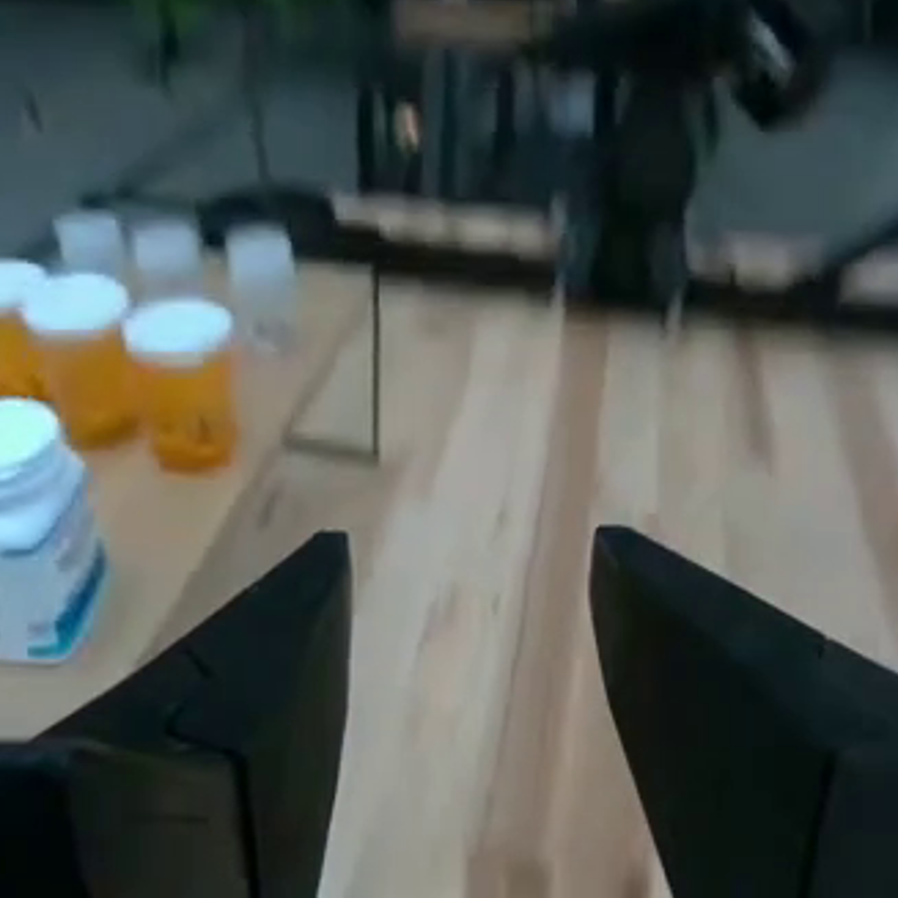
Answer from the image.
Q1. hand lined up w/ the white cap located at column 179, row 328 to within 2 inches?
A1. no

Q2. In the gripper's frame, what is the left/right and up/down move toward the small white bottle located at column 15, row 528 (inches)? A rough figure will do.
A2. left 5 inches, down 3 inches

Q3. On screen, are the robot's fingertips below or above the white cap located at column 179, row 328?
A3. below

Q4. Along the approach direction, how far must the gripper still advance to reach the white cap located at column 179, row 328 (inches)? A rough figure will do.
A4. 11 inches

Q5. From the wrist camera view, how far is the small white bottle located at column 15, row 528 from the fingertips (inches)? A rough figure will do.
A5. 8 inches

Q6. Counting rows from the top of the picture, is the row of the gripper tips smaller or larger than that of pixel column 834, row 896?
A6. smaller

